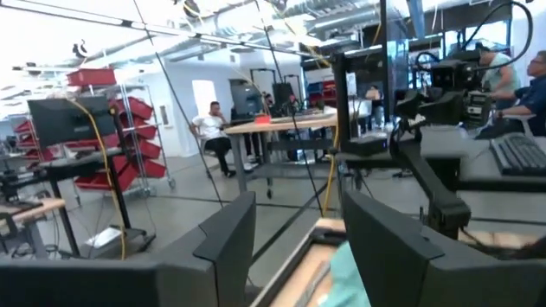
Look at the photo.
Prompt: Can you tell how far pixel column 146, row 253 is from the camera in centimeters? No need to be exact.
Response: Approximately 255 centimetres.

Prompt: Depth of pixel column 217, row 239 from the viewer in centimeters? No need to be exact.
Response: I'd say 7 centimetres.

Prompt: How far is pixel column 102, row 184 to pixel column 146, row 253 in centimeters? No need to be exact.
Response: ~172 centimetres

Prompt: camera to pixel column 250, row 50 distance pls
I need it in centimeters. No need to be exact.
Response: Maybe 592 centimetres.

